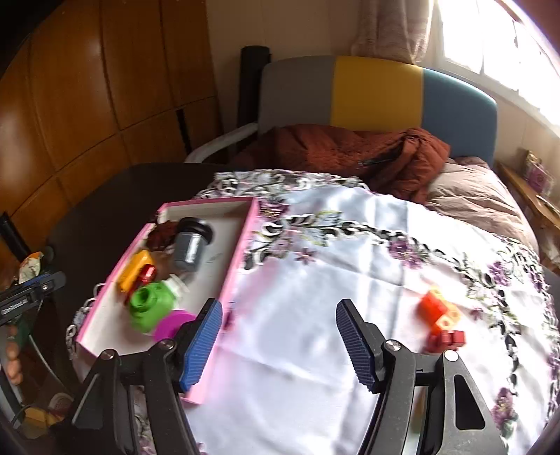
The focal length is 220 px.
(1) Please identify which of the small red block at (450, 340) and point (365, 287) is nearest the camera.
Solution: the small red block at (450, 340)
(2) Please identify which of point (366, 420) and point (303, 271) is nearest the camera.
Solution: point (366, 420)
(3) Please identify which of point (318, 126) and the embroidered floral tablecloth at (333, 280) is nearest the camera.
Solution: the embroidered floral tablecloth at (333, 280)
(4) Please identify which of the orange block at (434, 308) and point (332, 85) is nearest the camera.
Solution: the orange block at (434, 308)
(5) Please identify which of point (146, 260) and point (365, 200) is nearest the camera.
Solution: point (146, 260)
